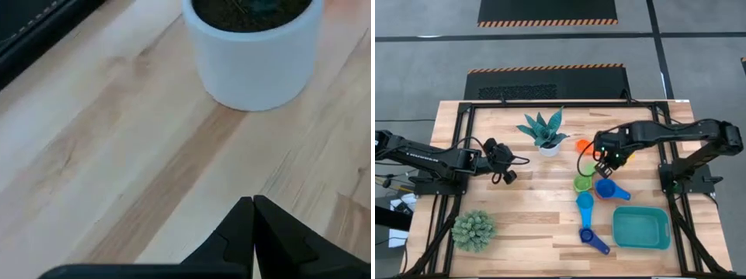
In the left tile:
In image space from the wrist cam, does the gripper go up or down toward the white pot near (x=253, y=52)?
up
how much further forward from the jaw tips to the white pot near (x=253, y=52)
(Unit: centimetres)
9
